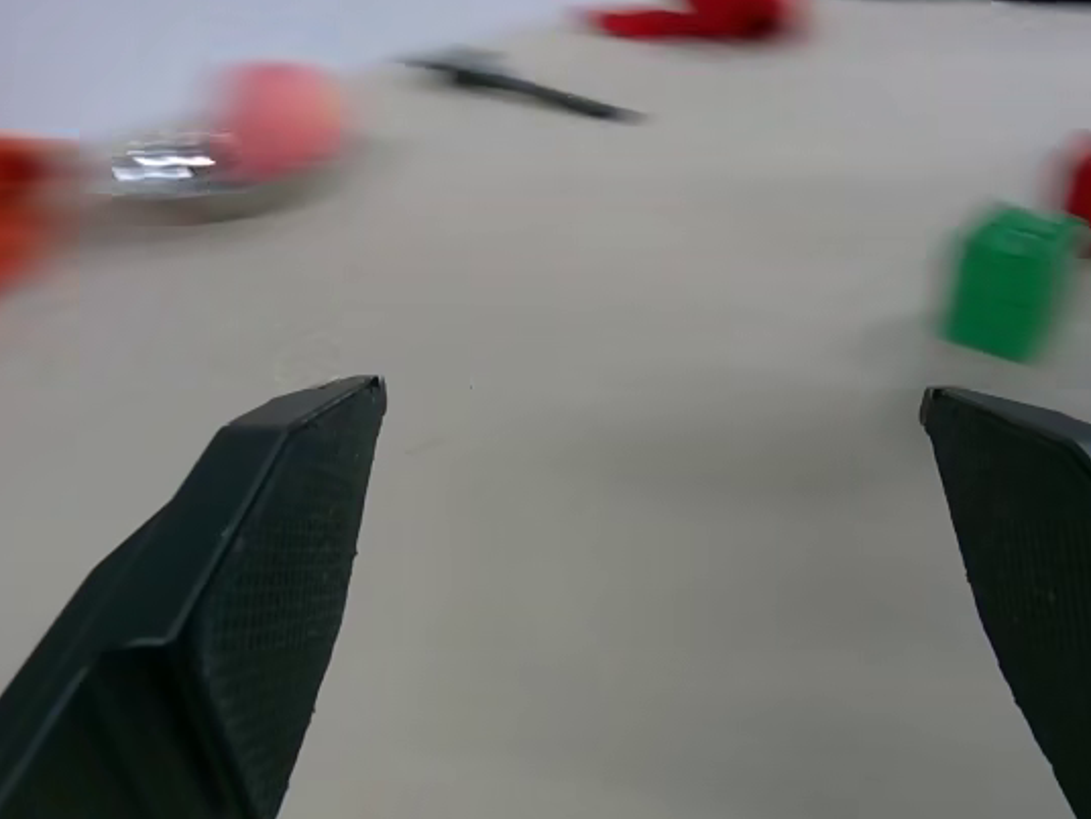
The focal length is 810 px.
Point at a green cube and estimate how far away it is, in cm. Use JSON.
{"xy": [1018, 255], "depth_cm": 26.3}
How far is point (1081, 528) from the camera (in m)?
0.071
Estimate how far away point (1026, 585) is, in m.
0.078
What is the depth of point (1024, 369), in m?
0.271
